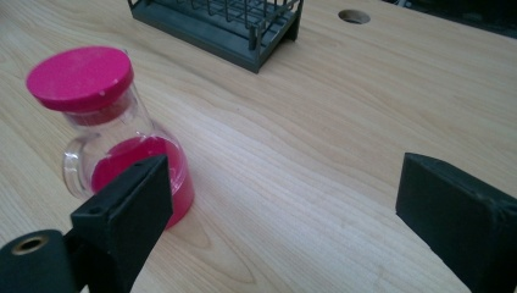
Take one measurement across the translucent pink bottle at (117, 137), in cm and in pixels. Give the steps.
Real size: about 5.1 cm
Edge pixels: (63, 165), (151, 121)
Size in the image = sqrt((151 - 63)^2 + (165 - 121)^2) = 98 px
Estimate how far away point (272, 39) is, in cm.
31.1
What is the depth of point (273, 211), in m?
0.204
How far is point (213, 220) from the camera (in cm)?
19.9
